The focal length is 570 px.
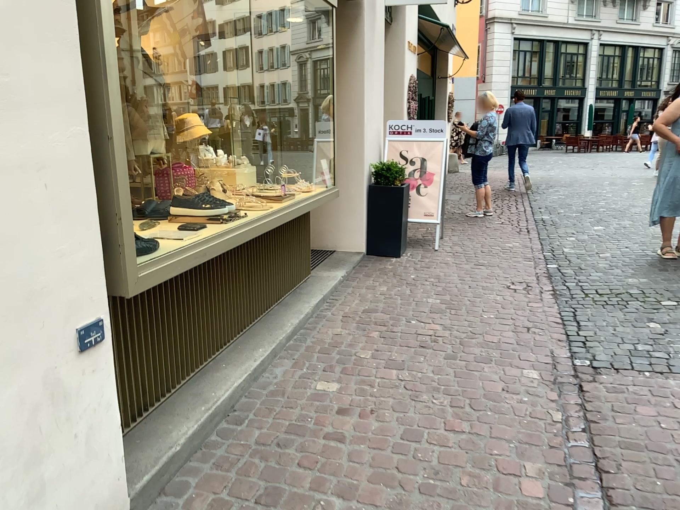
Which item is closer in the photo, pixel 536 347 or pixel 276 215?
pixel 276 215

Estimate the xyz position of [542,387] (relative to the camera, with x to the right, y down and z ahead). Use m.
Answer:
(1.07, 0.68, 2.92)

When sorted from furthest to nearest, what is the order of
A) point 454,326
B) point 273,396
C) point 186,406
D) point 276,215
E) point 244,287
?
point 454,326
point 244,287
point 276,215
point 273,396
point 186,406

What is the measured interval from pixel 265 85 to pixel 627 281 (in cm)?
337

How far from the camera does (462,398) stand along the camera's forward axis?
2811 mm

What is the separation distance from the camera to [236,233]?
8.79 ft

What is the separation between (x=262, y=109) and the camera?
4598mm

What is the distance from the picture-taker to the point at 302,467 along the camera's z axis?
2.26 meters

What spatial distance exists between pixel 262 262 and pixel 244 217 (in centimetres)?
85

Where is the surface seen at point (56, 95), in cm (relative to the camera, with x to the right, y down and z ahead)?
(-75, -43, 152)

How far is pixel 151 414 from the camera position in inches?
97.1

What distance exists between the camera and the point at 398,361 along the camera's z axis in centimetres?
322

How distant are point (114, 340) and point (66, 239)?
0.74 m

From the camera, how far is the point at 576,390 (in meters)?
2.89

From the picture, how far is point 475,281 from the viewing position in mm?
4742

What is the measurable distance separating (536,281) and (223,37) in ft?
10.5

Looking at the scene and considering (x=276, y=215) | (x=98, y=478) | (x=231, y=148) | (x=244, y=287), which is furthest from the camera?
(x=231, y=148)

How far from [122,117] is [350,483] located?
155cm

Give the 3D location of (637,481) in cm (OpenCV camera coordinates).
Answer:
(117, 87, 219)

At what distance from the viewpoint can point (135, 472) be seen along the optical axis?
207 cm

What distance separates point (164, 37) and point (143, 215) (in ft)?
4.43

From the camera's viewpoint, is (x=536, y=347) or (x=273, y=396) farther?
(x=536, y=347)

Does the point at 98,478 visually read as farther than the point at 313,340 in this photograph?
No
